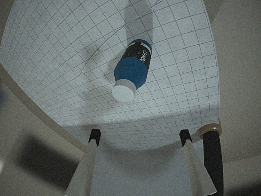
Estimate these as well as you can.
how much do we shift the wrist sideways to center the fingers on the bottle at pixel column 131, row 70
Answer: left 1.1 cm
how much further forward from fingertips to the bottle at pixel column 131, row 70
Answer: 7.0 cm
